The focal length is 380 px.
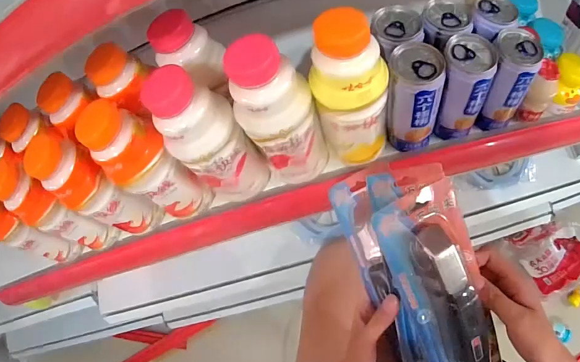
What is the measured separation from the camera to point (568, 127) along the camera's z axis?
1.355ft

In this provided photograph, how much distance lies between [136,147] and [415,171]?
244 millimetres

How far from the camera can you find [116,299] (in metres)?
0.780

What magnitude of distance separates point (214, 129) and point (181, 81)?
55 millimetres

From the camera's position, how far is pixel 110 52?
0.297 m

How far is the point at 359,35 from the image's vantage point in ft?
0.827

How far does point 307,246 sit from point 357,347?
44.1 cm

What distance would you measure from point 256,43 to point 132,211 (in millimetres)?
242

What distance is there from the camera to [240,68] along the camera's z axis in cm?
26.0

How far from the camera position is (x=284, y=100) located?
0.289 metres

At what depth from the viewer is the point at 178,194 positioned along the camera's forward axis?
0.379m

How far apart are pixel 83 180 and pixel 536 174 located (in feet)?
2.581

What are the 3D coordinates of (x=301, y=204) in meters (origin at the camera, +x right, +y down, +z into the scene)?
(0.015, 0.032, 0.516)

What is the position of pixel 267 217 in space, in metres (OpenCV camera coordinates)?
(-0.031, 0.048, 0.512)

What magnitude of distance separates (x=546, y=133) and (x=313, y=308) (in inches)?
17.18

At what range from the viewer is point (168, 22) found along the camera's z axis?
0.299 m

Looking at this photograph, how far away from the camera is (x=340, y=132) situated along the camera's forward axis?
13.69 inches

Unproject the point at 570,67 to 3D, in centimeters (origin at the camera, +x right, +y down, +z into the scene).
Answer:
(30.2, -13.9, 32.5)
